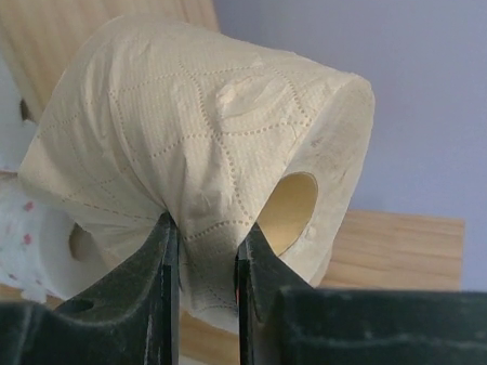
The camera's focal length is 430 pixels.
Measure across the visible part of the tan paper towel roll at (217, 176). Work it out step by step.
Real size ~ 13.3 cm
Endpoints: (43, 114), (341, 220)
Apparent size = sqrt((341 - 43)**2 + (220 - 114)**2) = 316 px
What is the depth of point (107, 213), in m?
0.152
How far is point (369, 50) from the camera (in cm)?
40.2
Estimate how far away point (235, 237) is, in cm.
11.3
